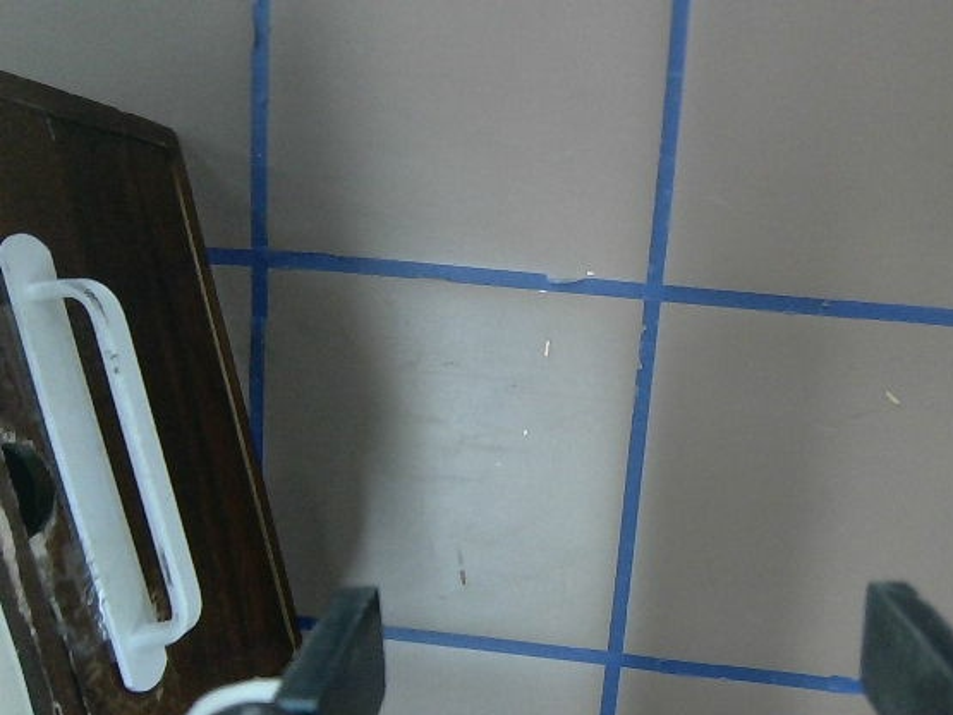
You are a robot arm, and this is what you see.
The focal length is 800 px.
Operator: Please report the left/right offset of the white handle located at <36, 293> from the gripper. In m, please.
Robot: 0.228 to the left
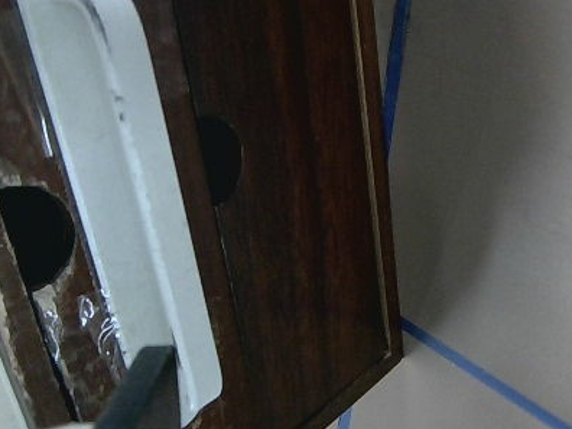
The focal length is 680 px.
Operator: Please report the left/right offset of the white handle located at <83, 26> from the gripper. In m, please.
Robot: 0.085 to the left
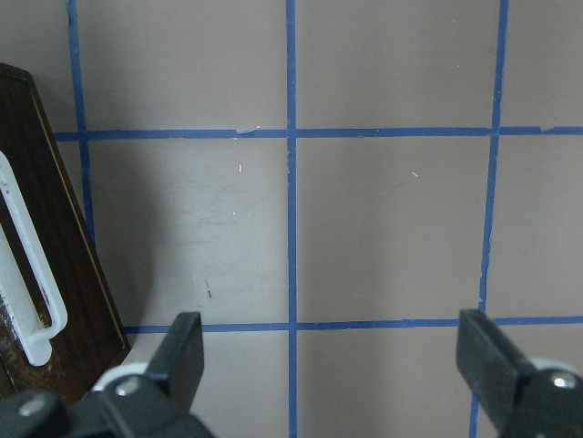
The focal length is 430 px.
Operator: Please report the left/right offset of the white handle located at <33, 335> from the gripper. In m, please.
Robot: 0.235 to the left
